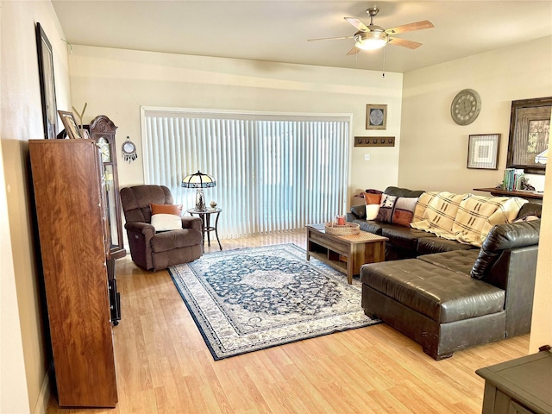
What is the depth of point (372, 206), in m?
5.391
